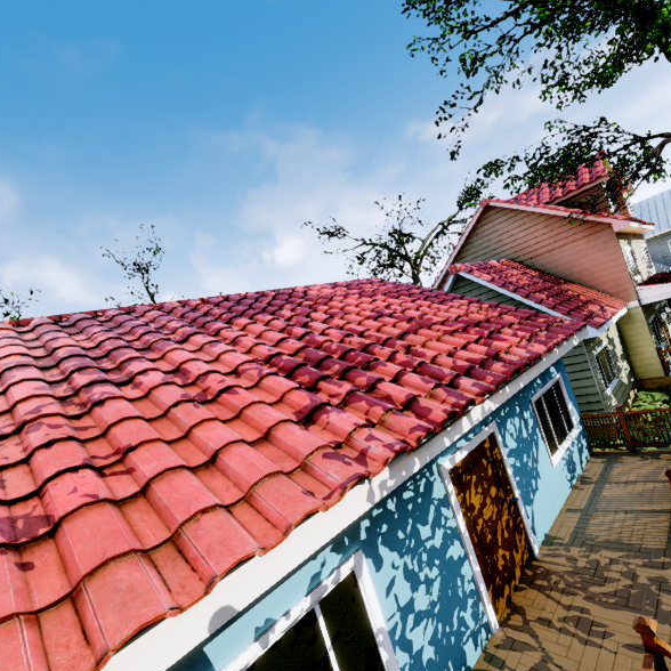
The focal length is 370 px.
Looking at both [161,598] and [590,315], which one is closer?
[161,598]

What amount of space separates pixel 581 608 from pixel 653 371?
13049mm

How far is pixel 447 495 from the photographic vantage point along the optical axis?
4.68 m

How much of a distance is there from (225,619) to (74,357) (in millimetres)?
4006

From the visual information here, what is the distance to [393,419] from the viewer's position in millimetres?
3846

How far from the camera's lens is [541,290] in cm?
1248

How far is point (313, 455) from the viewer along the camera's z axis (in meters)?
3.18

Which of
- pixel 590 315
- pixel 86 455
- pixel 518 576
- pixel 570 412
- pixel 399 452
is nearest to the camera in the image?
pixel 86 455

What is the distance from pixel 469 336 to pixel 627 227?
11406 mm

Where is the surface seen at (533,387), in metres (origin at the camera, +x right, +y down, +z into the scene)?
(3.99, 1.06, 7.28)

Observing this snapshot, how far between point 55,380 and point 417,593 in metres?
4.79

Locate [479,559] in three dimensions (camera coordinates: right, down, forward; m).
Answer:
(1.94, 3.02, 4.81)

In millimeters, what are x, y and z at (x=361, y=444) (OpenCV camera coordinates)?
(244, 1037, 3425)

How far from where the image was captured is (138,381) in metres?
4.32

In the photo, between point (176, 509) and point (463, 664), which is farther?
point (463, 664)

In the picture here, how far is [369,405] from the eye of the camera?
13.3 ft

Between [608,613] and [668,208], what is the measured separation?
3590 centimetres

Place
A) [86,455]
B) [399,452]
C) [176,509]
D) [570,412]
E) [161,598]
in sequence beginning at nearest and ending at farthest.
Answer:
[161,598] → [176,509] → [86,455] → [399,452] → [570,412]

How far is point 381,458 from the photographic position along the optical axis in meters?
3.25

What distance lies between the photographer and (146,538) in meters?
2.36

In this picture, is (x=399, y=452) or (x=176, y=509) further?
(x=399, y=452)

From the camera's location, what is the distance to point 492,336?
22.9 ft

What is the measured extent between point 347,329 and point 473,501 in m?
3.47
